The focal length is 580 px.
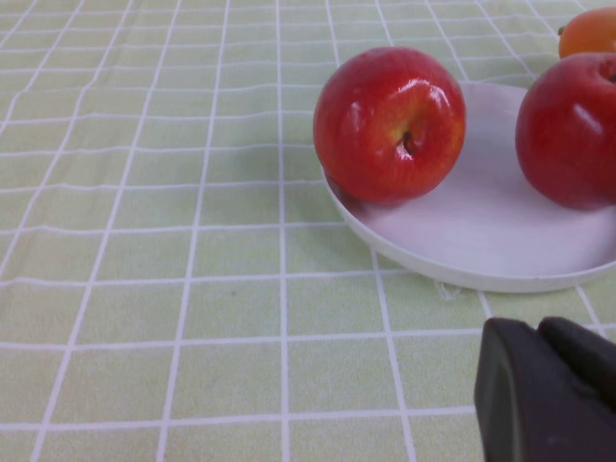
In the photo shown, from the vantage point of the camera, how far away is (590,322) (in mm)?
272

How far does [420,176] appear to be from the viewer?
294 millimetres

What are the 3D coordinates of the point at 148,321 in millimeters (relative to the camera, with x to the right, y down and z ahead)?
(-73, 36, 274)

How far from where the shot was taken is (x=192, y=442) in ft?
0.754

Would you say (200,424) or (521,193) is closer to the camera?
(200,424)

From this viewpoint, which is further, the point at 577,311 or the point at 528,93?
the point at 528,93

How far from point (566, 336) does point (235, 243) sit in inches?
9.02

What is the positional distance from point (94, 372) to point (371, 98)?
17.6 cm

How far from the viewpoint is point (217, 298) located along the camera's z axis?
0.934 feet

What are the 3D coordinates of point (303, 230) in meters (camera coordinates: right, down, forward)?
(-0.001, -0.008, 0.321)

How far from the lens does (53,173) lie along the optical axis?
1.183 ft

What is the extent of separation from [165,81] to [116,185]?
13.1cm

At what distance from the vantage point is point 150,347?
0.263 m

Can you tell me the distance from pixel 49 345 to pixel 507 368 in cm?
22.9

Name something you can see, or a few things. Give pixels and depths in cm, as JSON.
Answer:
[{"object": "white plate", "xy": [481, 232], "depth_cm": 31.4}, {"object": "apples", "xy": [390, 124], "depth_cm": 28.2}]

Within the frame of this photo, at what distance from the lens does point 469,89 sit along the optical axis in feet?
1.298

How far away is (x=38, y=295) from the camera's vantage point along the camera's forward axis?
0.287m

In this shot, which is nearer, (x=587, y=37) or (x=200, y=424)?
(x=200, y=424)
